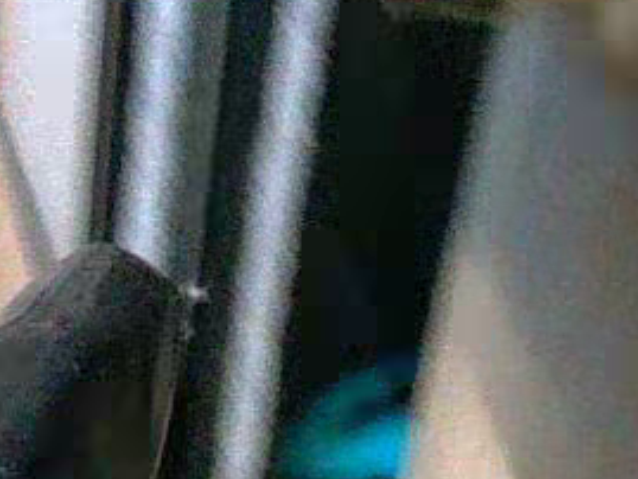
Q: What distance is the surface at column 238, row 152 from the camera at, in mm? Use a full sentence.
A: The surface at column 238, row 152 lies at roughly 302 millimetres from the camera.
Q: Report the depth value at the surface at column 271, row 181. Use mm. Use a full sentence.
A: The surface at column 271, row 181 lies at roughly 300 millimetres from the camera.
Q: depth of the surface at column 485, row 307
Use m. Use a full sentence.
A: The surface at column 485, row 307 is at a depth of 0.401 metres.
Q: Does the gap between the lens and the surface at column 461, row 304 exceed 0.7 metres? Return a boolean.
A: false
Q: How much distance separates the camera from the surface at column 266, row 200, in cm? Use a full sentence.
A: Seen from the camera, the surface at column 266, row 200 lies at a depth of 30.3 centimetres.
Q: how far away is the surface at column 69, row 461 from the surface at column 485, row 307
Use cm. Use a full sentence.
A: The surface at column 485, row 307 and the surface at column 69, row 461 sit about 34.2 centimetres from each other.
